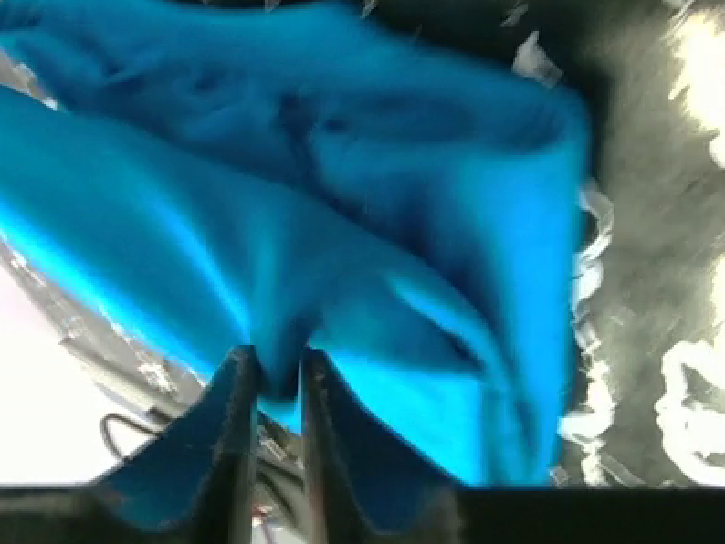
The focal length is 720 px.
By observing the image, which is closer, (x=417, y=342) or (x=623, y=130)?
(x=623, y=130)

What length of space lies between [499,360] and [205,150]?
10.6 centimetres

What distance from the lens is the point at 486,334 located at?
192 mm

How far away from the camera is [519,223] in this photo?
6.95 inches

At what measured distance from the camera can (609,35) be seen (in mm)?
146

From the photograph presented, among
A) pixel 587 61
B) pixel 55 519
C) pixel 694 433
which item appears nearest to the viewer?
pixel 55 519

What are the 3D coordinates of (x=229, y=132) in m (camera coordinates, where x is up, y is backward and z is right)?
(0.042, -0.210, -0.040)

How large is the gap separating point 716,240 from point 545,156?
1.63 inches

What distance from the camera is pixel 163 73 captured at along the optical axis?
222mm

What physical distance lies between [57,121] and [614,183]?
15.7 centimetres

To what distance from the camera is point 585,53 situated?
15.2 centimetres

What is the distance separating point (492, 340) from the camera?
7.71 inches

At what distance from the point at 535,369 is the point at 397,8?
0.10 m

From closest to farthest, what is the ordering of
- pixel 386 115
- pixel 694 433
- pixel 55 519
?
pixel 55 519
pixel 386 115
pixel 694 433

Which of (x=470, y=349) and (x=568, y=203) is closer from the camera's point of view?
(x=568, y=203)

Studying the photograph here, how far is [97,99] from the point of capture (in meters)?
0.24

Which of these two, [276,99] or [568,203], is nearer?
[568,203]

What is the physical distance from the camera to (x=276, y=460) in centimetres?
54.9

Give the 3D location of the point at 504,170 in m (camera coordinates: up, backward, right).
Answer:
(0.024, -0.170, 0.033)

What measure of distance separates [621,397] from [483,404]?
0.05 meters

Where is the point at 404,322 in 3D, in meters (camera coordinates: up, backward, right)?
(-0.013, -0.182, 0.010)

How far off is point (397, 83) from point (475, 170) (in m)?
0.03

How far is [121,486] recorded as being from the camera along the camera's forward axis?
0.07 metres
